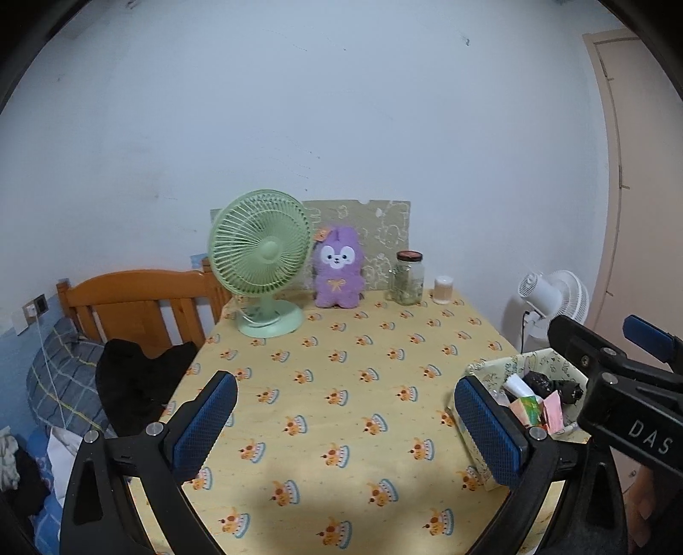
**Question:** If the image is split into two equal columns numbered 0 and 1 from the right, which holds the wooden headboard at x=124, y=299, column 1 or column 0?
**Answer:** Column 1

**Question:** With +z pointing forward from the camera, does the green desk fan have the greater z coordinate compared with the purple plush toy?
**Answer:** No

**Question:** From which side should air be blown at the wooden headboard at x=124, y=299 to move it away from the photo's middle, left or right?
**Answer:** Right

